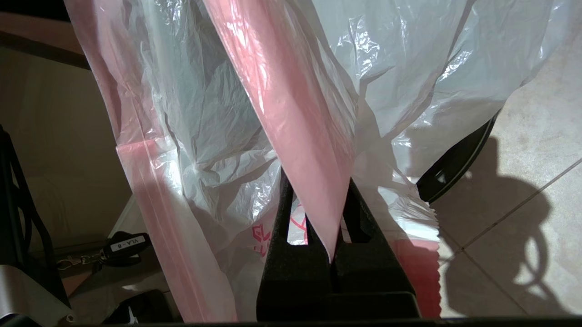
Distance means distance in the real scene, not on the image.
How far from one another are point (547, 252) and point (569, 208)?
2.53 inches

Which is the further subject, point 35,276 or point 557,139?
point 557,139

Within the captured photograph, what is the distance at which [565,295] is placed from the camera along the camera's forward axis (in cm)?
37.4

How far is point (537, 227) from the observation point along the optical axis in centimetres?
39.3

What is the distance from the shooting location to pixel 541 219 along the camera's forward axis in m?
0.391

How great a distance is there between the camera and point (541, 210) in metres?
0.392

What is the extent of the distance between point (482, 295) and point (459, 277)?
35mm

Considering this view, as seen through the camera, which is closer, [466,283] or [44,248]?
[44,248]

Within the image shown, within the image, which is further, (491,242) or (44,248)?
(491,242)

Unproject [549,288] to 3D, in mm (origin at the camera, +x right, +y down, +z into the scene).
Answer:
(339, 165, 383)

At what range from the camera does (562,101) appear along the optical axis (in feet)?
1.261

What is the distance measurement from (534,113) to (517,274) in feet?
0.734

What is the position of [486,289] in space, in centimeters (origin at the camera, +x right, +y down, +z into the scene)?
(28.1, 18.4, 42.1)

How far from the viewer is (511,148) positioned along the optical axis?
0.413 m

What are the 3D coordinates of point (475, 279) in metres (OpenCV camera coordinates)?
(0.271, 0.173, 0.430)

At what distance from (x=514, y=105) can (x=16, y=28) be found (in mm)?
737

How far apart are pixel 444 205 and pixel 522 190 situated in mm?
103

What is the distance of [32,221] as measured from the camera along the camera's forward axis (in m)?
0.335

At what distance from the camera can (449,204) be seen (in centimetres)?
45.7

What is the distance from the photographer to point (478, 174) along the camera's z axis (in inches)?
17.17

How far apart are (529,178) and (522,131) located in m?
0.065
